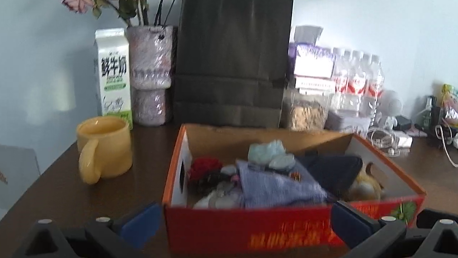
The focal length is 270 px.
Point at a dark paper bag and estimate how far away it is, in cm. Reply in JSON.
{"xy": [232, 38], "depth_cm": 58.0}
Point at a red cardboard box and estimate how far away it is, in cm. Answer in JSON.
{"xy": [194, 230], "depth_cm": 26.0}
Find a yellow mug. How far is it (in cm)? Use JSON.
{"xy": [103, 138], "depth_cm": 37.2}
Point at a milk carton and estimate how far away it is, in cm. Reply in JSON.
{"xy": [111, 63], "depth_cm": 51.1}
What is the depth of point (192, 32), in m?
0.566
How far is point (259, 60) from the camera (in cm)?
59.7
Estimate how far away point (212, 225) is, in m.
0.259
